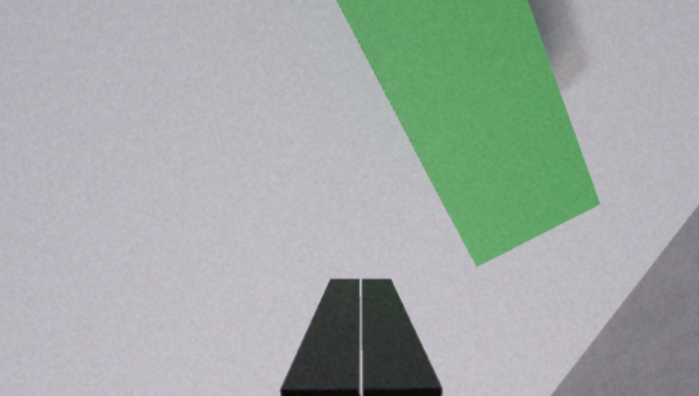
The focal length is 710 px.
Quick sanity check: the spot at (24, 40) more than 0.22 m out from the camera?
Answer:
yes
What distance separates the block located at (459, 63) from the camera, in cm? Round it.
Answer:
24 cm
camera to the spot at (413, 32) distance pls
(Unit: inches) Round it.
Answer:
9 in
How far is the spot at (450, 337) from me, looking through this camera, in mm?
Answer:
402 mm
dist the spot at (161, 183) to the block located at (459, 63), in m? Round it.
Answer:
0.16 m
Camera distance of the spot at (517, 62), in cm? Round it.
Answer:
24 cm
